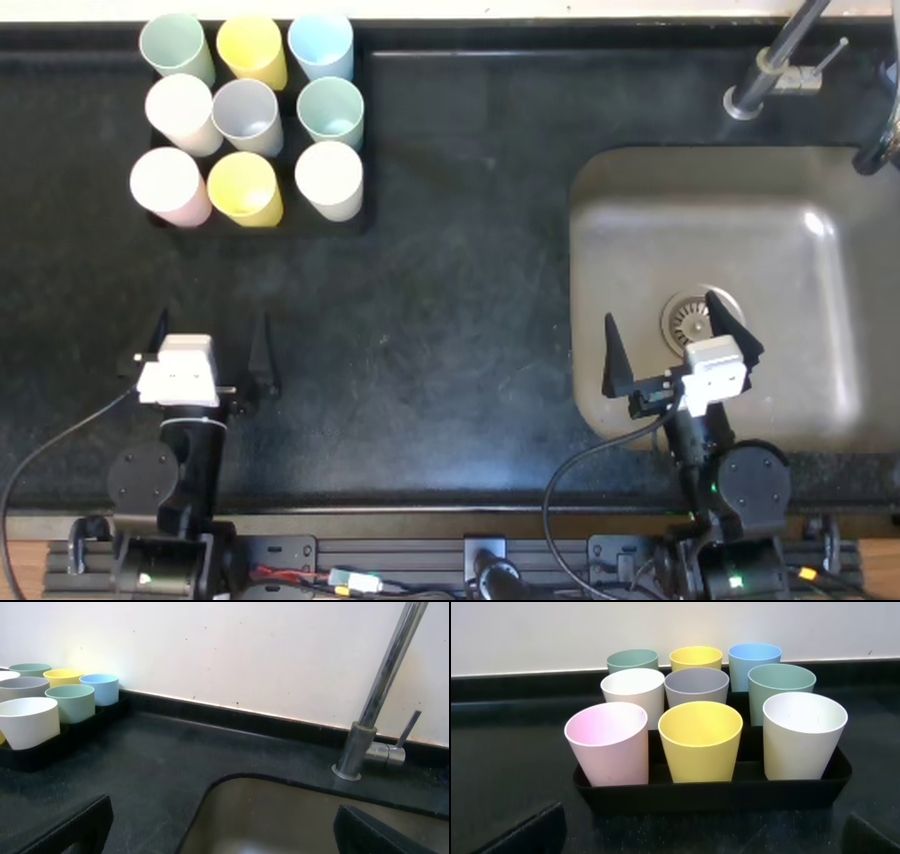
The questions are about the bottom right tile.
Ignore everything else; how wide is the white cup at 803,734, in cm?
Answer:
around 6.4 centimetres
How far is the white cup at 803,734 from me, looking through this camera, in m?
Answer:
around 0.239 metres
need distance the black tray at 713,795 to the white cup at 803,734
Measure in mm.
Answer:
around 95 millimetres
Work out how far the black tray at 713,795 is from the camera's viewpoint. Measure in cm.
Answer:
around 26.5 centimetres
